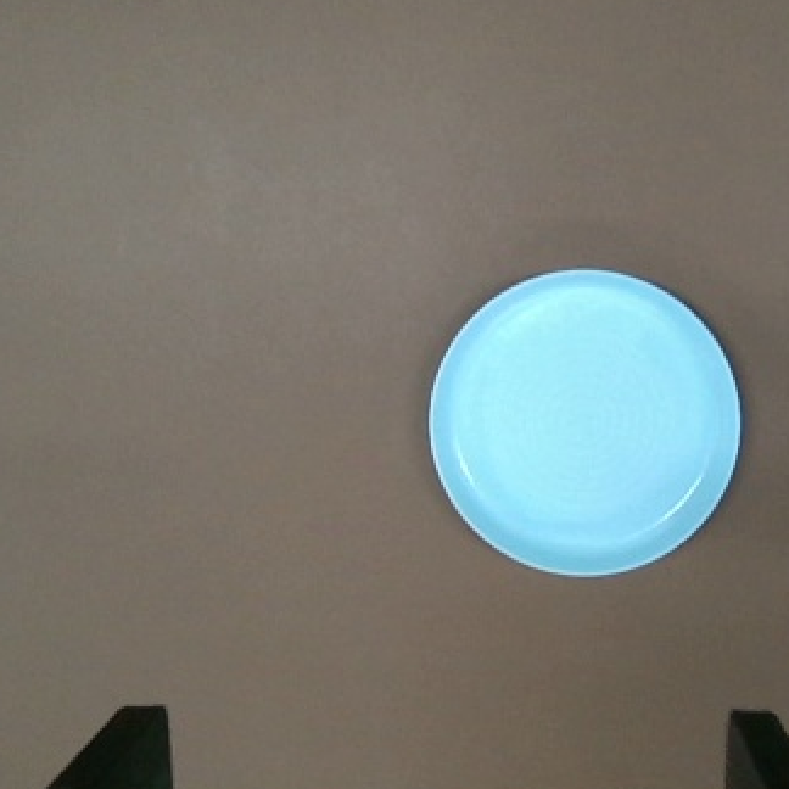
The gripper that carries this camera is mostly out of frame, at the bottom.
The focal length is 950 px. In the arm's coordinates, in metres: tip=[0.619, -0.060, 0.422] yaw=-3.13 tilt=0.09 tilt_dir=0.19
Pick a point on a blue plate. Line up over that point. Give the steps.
Blue plate: pixel (583, 410)
Spot straight below the gripper: (555, 435)
Gap right in the image ≈ 0.018 m
Gap up in the image ≈ 0.015 m
Image right, in the arm's axes = (cos(yaw), sin(yaw)) = (cos(-3.13), sin(-3.13)) = (-1.000, -0.012)
Image up, in the arm's axes = (-sin(yaw), cos(yaw)) = (0.012, -1.000)
Move = gap right * image right + gap up * image up = 0.018 * (-1.000, -0.012) + 0.015 * (0.012, -1.000) = (-0.018, -0.015) m
Target = tip + move = (0.619, -0.060) + (-0.018, -0.015) = (0.601, -0.075) m
Distance to move = sqrt((-0.018)^2 + (-0.015)^2) = 0.023 m
Lined up before the move (within 0.02 m)? 0.023 >= 0.02, so no
